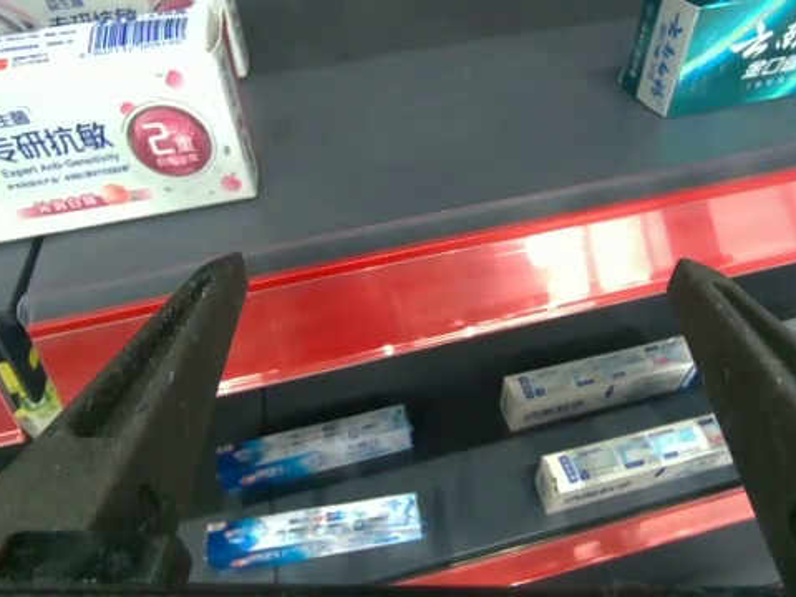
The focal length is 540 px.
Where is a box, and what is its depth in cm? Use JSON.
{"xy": [37, 150], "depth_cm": 18.6}
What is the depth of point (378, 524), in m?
0.532
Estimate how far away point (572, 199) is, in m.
0.214
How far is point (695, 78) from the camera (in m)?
0.240
